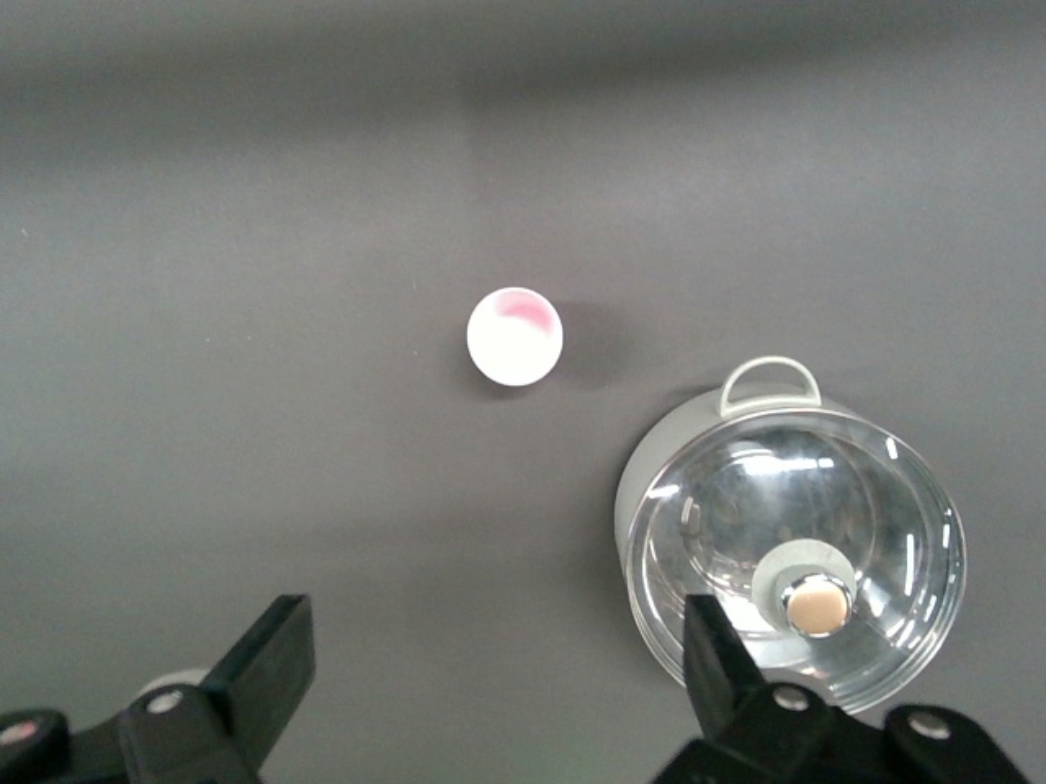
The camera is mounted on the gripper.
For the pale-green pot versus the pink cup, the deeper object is the pink cup.
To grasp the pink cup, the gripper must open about 3.2 inches.
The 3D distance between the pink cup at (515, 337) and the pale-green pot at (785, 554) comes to 10.4 inches.
